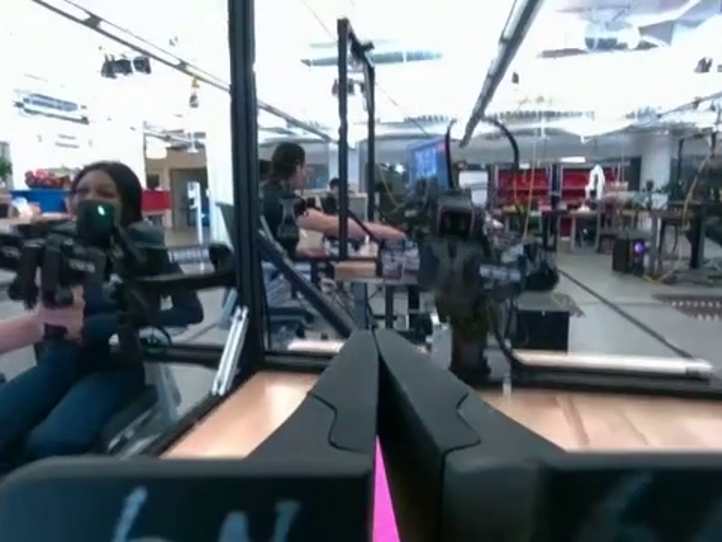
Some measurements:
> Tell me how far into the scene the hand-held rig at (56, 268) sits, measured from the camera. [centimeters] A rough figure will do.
68 cm.
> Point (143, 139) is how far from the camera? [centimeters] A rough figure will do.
402 cm.
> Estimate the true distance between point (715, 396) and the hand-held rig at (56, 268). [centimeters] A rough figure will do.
95 cm.
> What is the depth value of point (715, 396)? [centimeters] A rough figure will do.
70 cm.
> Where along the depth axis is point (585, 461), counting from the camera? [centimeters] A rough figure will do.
4 cm.
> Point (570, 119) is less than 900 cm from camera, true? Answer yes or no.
Yes.
